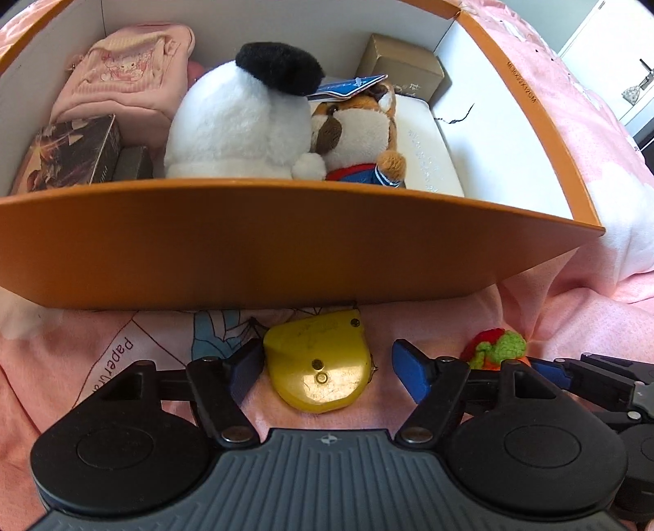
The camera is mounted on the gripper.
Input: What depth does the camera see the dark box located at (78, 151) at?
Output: approx. 10.0 centimeters
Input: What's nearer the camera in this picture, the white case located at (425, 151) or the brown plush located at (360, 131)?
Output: the brown plush
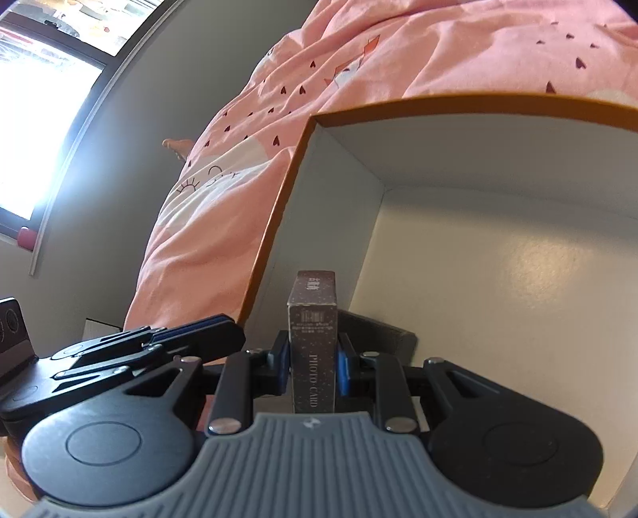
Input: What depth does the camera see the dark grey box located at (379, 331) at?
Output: approx. 20.4 centimeters
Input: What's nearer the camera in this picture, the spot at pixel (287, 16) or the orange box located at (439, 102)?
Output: the orange box located at (439, 102)
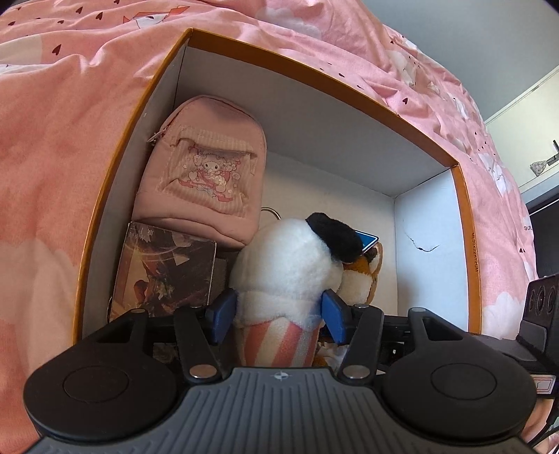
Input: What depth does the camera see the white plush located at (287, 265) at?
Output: approx. 13.7 centimeters
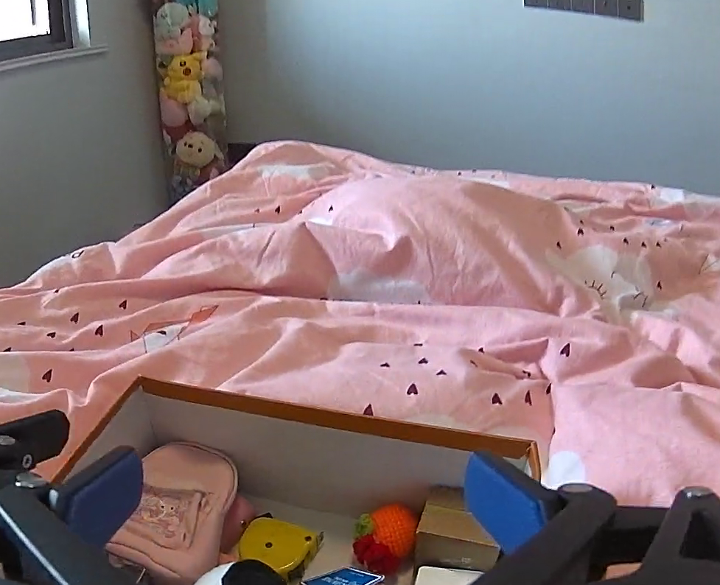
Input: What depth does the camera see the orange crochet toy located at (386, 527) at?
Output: approx. 36.3 centimeters
